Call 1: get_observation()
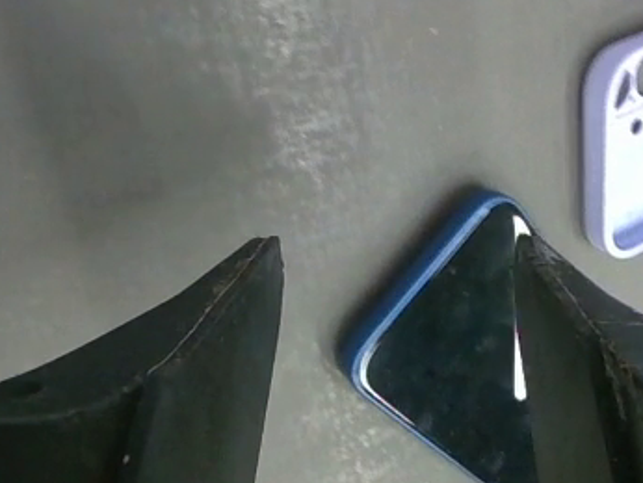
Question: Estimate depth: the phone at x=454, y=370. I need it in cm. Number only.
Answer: 22.4

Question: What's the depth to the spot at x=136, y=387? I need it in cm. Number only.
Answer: 7.8

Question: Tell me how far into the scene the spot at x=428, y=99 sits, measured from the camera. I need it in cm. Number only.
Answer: 19.4

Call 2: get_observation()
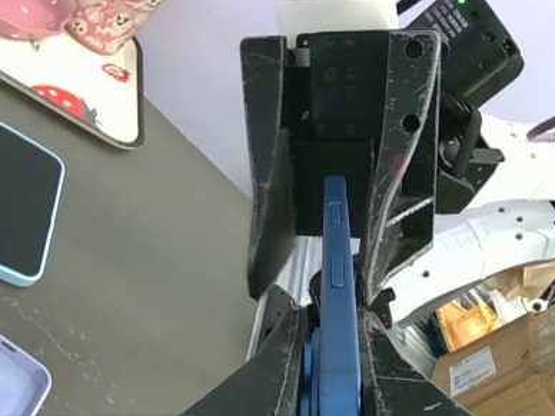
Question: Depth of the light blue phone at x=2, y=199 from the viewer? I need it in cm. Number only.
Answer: 45.3

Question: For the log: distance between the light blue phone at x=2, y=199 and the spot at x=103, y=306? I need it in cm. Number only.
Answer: 11.5

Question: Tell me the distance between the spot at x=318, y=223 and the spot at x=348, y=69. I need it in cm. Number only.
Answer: 7.8

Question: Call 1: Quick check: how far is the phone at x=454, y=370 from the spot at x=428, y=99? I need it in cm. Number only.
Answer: 8.4

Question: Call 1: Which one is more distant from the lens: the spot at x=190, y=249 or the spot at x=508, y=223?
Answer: spot at x=508, y=223

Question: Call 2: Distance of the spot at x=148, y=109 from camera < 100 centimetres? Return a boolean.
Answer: True

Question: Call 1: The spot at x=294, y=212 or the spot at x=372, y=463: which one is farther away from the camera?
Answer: spot at x=372, y=463

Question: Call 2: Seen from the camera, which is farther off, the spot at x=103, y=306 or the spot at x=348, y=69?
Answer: spot at x=103, y=306

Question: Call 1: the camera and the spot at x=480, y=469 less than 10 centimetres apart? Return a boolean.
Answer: False

